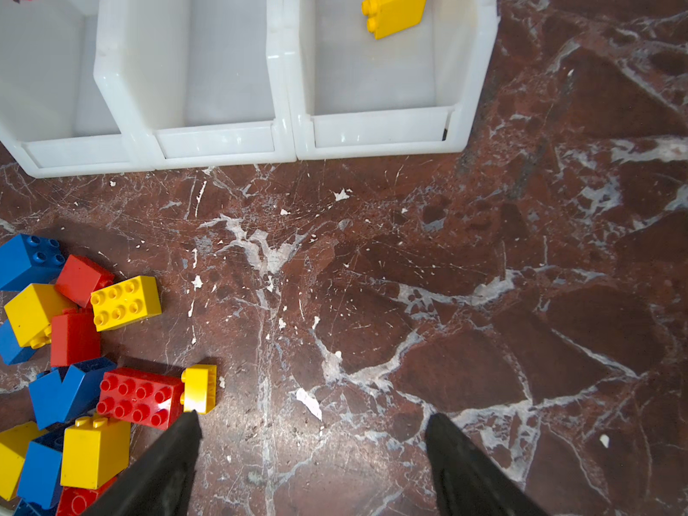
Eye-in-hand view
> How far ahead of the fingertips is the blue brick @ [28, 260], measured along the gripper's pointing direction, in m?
0.162 metres.
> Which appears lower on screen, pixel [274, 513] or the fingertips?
Pixel [274, 513].
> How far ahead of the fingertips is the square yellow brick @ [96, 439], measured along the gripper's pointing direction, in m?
0.079 metres.
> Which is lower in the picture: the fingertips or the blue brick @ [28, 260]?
The fingertips.
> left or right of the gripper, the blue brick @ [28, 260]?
Left.
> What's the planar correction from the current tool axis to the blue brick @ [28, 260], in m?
Left by 0.237 metres, down by 0.025 metres.
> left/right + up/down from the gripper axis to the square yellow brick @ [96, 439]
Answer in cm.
Left by 15.9 centimetres, down by 12.6 centimetres.
